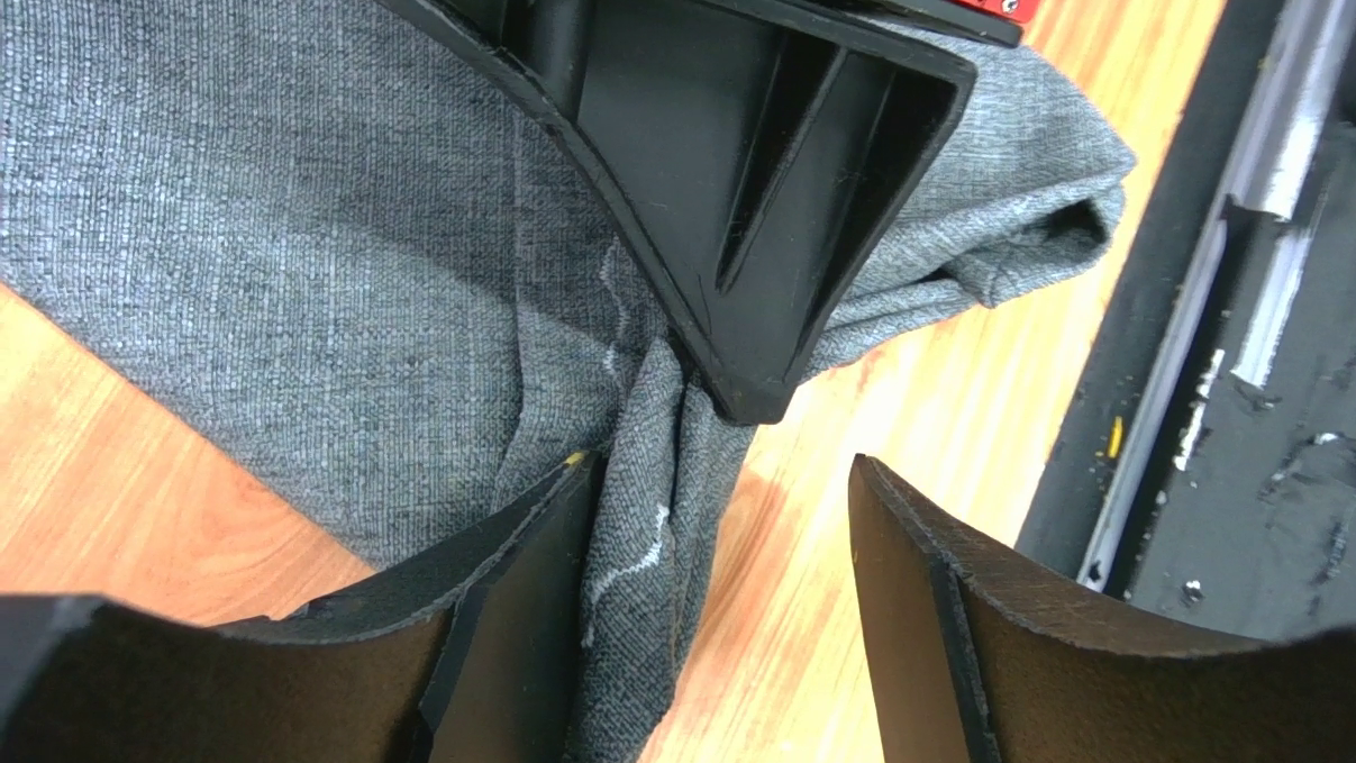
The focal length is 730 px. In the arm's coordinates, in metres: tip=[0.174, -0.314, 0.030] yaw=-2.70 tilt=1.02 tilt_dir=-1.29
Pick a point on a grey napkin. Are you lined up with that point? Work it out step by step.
Grey napkin: pixel (307, 229)
Spot straight below the gripper: (717, 477)
Error right in the image ≈ -0.086 m
Error up in the image ≈ 0.050 m
Image right, in the arm's axes = (cos(yaw), sin(yaw)) = (cos(-2.70), sin(-2.70)) = (-0.904, -0.427)
Image up, in the arm's axes = (-sin(yaw), cos(yaw)) = (0.427, -0.904)
Move = error right × image right + error up × image up = -0.086 × (-0.904, -0.427) + 0.050 × (0.427, -0.904) = (0.099, -0.008) m
New position = tip + move = (0.174, -0.314) + (0.099, -0.008) = (0.273, -0.322) m
Length of the move = √(0.099² + (-0.008)²) = 0.099 m
Lined up (within 0.02 m)? 0.099 ≥ 0.02, so no
